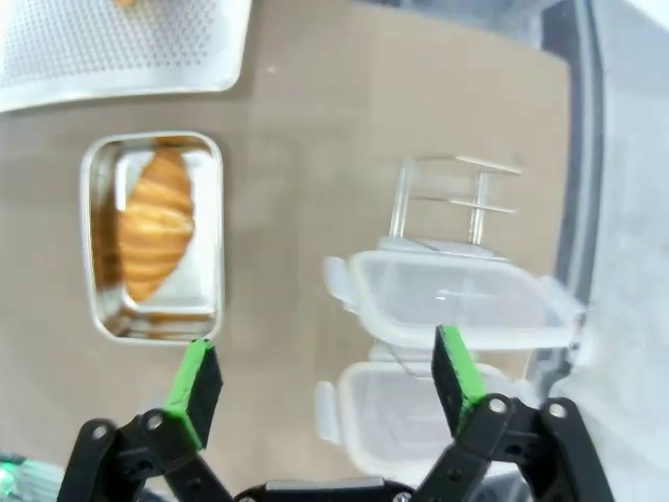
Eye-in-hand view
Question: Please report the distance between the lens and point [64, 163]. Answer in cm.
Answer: Approximately 32.2cm.

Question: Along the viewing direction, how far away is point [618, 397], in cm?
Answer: Approximately 112.9cm.

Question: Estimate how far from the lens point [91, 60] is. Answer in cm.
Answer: Approximately 30.2cm.

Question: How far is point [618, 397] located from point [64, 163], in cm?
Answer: Approximately 173.5cm.

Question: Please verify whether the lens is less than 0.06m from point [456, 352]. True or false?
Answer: False.

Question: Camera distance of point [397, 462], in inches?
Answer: Approximately 10.4in.

